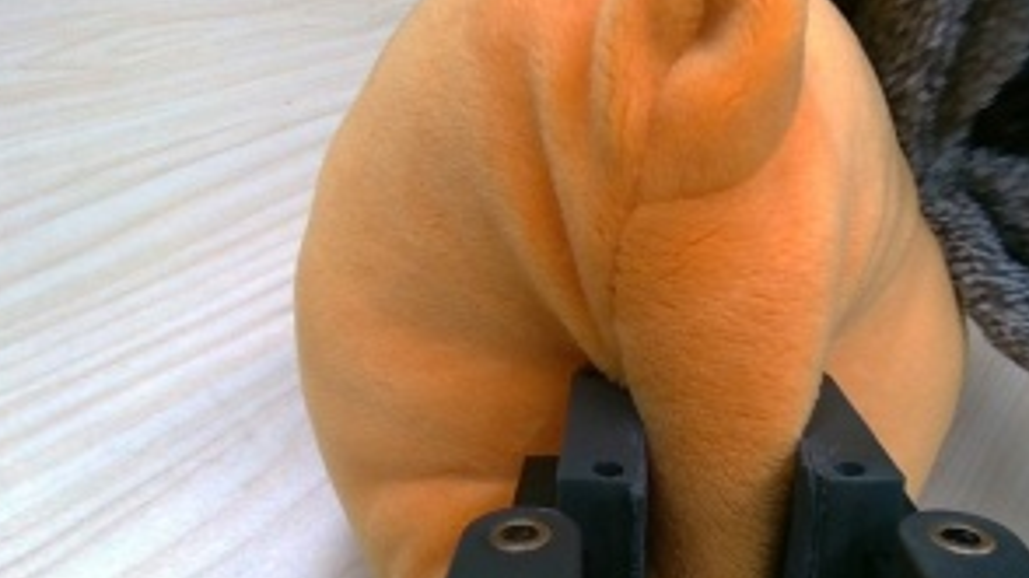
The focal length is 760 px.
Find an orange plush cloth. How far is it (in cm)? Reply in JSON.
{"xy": [617, 201], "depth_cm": 7.5}
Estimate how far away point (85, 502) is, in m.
0.151
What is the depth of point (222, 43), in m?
0.269
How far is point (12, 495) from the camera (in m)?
0.148
